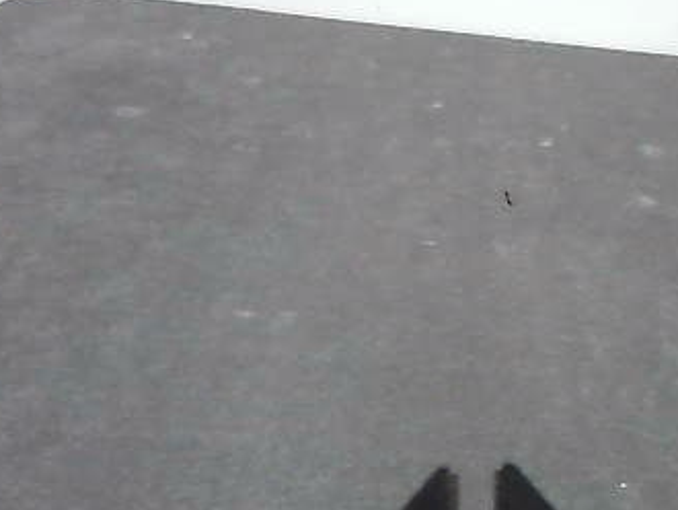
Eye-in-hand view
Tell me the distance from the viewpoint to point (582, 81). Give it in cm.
Maybe 64.0 centimetres.
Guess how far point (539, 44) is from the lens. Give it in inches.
Its depth is about 27.7 inches.
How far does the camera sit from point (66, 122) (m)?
0.526 metres, roughly.
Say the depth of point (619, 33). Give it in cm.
The depth is 70.0 centimetres.
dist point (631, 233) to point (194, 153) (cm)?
Roughly 22.9 centimetres.
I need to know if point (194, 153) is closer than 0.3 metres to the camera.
no
